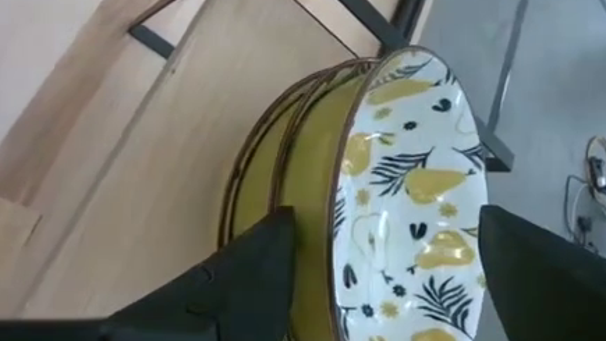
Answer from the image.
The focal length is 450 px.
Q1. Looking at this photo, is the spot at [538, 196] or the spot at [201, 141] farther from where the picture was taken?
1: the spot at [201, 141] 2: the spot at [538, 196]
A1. 2

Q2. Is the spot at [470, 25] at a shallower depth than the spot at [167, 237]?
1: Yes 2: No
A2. 2

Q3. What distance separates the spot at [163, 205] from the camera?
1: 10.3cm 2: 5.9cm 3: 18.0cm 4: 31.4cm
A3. 3

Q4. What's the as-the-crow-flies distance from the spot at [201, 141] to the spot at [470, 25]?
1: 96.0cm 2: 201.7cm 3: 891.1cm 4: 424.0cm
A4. 2

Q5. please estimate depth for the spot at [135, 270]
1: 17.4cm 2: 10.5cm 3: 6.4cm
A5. 1

